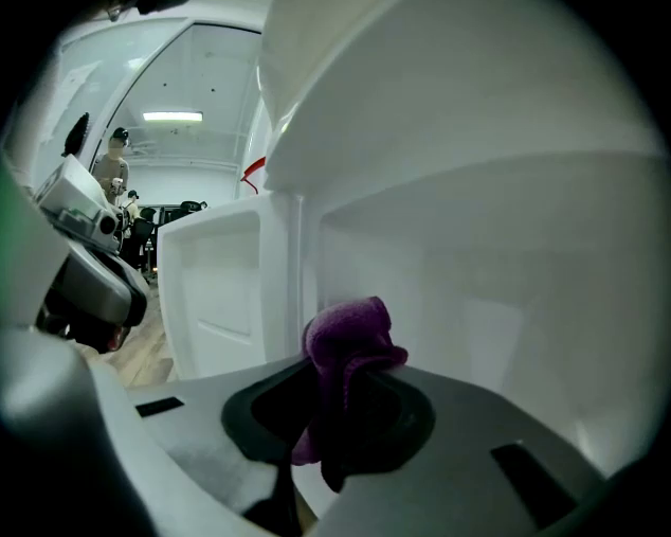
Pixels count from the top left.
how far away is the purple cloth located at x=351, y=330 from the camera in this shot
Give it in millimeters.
89 millimeters
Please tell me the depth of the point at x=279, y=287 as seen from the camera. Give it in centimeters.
13.7 centimeters
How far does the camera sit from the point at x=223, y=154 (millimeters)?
2906 millimeters
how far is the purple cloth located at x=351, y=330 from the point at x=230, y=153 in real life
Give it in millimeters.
4709 millimeters
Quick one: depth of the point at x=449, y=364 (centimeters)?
16.6 centimeters
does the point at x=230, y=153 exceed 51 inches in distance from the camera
Yes
